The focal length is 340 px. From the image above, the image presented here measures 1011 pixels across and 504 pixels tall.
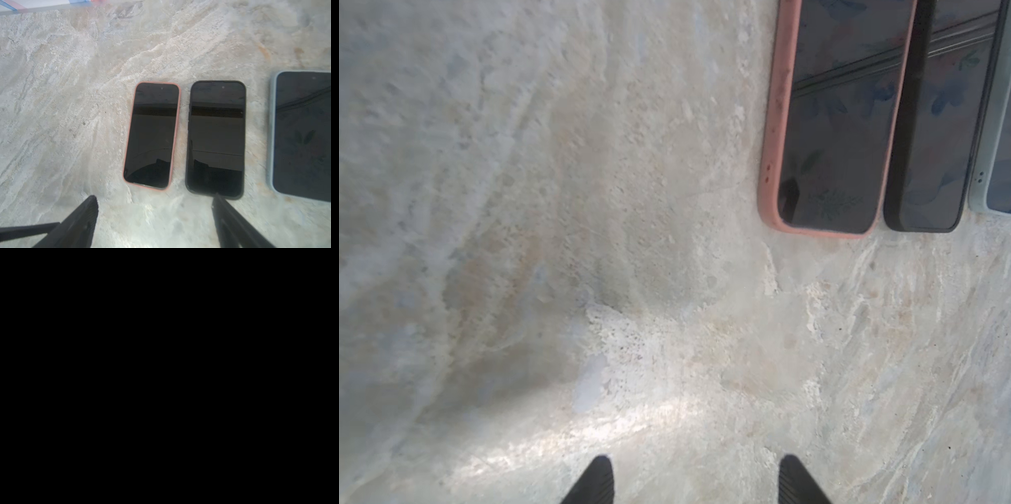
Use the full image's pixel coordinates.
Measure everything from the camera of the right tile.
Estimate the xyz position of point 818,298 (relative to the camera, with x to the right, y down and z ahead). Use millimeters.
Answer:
(75, 23, 171)

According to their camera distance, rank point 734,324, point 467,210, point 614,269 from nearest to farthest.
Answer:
point 467,210 < point 614,269 < point 734,324

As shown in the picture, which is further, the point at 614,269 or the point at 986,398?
the point at 986,398

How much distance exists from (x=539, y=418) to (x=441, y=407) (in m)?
0.028

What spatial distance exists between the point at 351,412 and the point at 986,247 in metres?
0.383

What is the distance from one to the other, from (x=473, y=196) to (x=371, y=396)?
0.057 m

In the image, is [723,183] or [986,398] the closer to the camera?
[723,183]

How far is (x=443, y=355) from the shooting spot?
0.100m

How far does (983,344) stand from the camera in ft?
0.936

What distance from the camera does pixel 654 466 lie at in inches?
5.37

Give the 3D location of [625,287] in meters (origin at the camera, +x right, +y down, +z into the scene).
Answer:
(-0.017, 0.012, 0.123)

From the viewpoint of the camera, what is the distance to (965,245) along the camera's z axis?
0.242m

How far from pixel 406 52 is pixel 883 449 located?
0.312m

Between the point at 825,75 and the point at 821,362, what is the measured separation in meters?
0.133

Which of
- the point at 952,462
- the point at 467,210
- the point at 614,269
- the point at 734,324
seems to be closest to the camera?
the point at 467,210

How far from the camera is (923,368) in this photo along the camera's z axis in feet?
0.778

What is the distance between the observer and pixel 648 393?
13.1cm

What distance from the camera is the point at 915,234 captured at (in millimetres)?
208

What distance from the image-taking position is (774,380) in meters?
0.164

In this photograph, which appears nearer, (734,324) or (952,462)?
(734,324)

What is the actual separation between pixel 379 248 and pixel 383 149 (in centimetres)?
2.3

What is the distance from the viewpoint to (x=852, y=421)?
20.1cm

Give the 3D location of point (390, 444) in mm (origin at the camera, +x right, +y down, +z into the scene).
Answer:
(-80, 51, 95)
